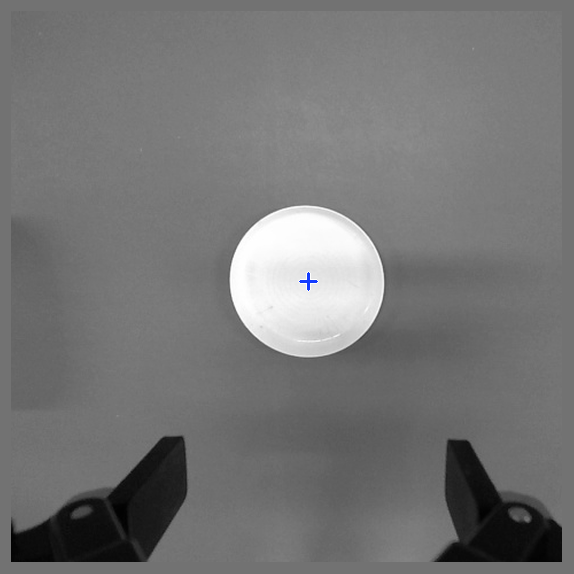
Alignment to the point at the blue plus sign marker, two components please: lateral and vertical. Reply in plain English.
Go 3 cm left and 2 cm up.
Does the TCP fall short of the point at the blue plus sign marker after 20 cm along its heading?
Yes.
